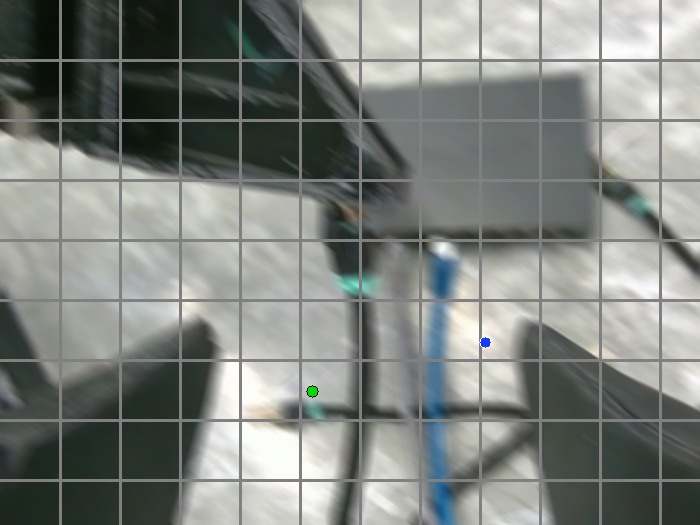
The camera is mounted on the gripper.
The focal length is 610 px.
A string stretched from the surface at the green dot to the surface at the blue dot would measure 10.6 centimetres.
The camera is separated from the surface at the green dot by 36.2 centimetres.
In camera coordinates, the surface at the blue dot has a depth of 34.9 centimetres.
